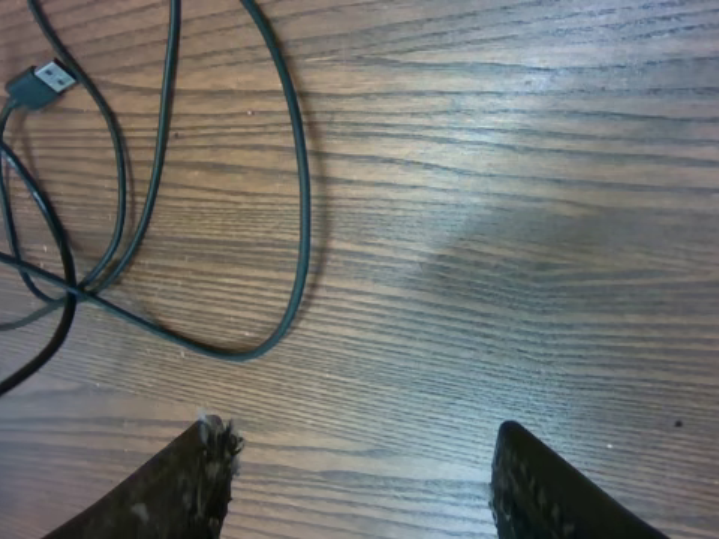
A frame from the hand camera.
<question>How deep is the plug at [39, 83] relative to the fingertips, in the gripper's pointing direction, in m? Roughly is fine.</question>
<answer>0.16m in the pointing direction.</answer>
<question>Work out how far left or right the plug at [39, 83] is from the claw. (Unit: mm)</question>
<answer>From here, 152mm to the left.</answer>
